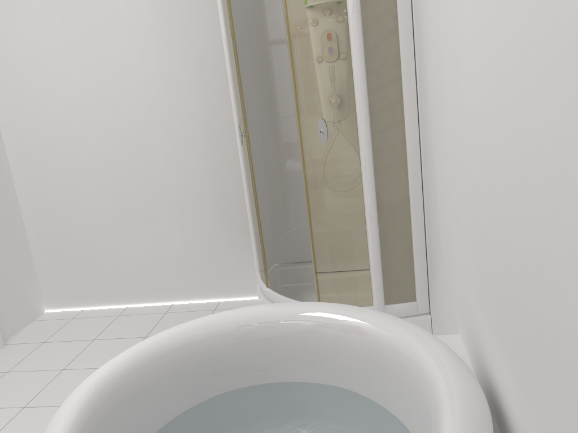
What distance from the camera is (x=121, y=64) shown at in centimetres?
307

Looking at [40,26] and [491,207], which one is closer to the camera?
[491,207]

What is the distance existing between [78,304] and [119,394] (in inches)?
98.2

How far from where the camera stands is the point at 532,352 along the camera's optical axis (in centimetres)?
85

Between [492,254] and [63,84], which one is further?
[63,84]

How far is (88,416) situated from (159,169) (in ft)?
7.28

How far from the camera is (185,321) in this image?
3.13 meters

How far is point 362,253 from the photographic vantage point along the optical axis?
224 cm

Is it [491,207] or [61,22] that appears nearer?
[491,207]

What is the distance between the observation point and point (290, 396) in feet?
4.79

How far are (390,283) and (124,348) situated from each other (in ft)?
5.23

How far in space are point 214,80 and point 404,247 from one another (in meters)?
1.58

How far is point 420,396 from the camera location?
1180 mm

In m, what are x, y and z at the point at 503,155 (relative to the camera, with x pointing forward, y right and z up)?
(0.92, 0.39, 0.11)

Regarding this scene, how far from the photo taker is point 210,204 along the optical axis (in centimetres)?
323

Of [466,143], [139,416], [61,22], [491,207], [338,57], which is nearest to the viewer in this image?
[491,207]

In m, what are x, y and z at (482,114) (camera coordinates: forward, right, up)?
(1.04, 0.40, 0.21)

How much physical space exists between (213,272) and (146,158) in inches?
33.7

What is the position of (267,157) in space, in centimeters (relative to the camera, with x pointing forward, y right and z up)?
(308, -13, 36)

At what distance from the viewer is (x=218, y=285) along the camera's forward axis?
3.36 m

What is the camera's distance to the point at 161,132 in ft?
10.3

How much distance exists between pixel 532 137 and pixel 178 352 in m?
1.09

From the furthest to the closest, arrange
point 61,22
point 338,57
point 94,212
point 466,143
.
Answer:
point 94,212, point 61,22, point 338,57, point 466,143
